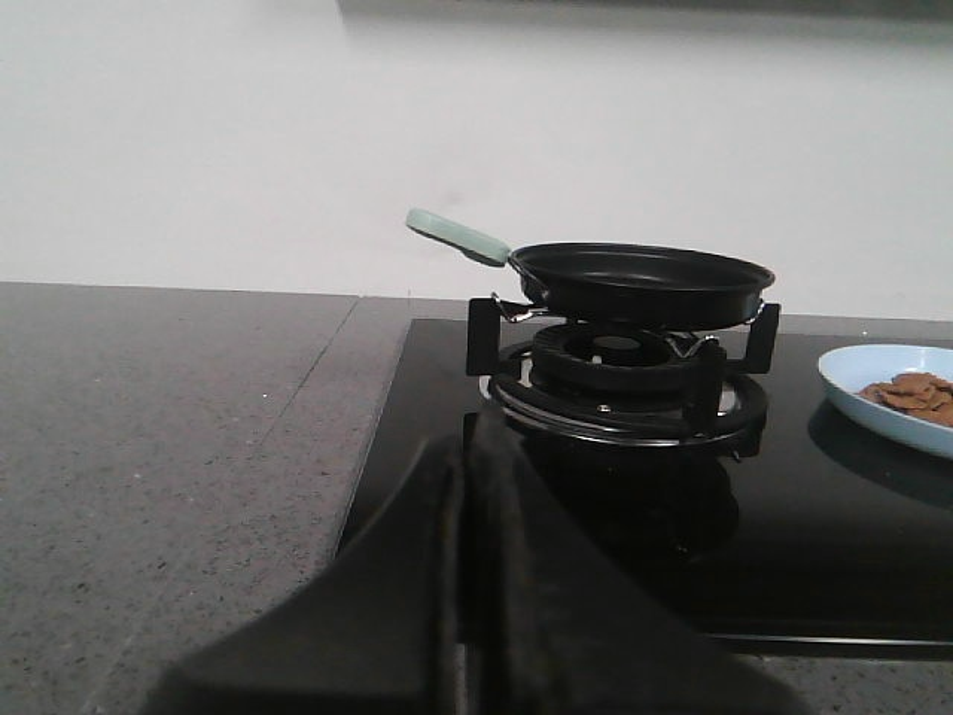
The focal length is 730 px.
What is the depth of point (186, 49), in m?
0.673
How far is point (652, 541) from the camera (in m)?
0.314
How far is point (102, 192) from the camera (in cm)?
71.0
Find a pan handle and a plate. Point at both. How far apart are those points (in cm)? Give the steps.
Pan handle: pixel (484, 249), depth ~ 40.7 cm
Plate: pixel (849, 368), depth ~ 53.4 cm
Difference in the image plane ~ 27.6 cm
Depth difference = 53.4 - 40.7 = 12.7 cm
Distance = sqrt(difference in the image plane**2 + depth difference**2) = sqrt(27.6**2 + 12.7**2) = 30.4 cm
